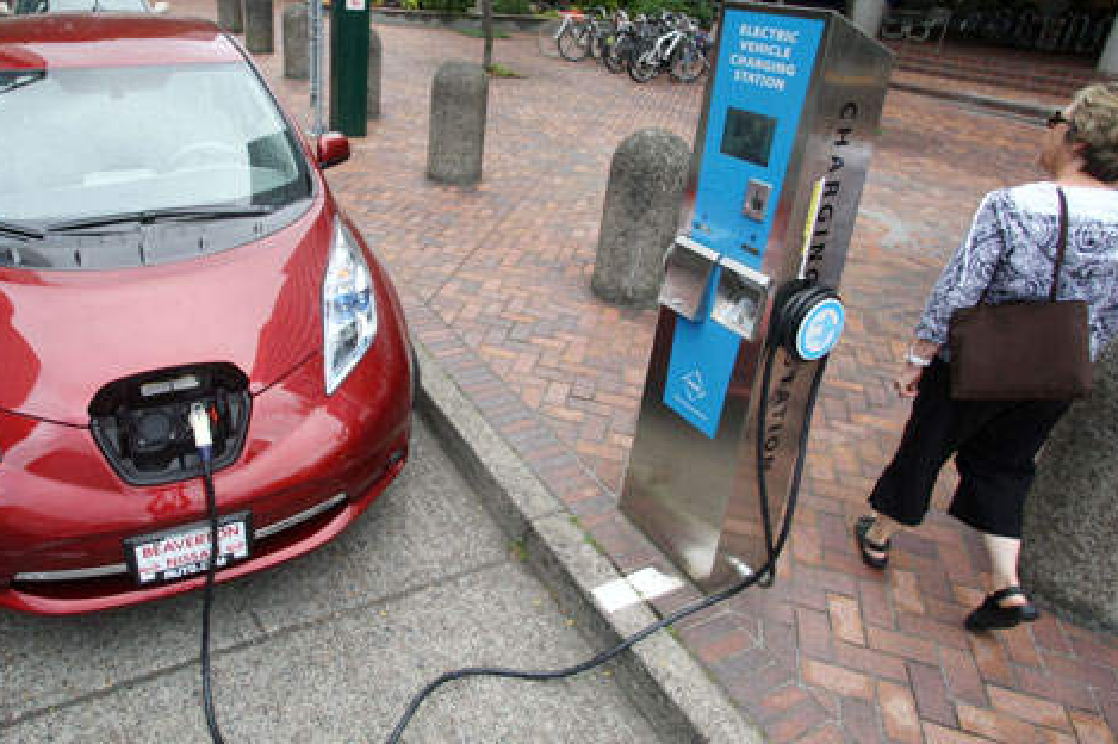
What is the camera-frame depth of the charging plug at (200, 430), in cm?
233.2
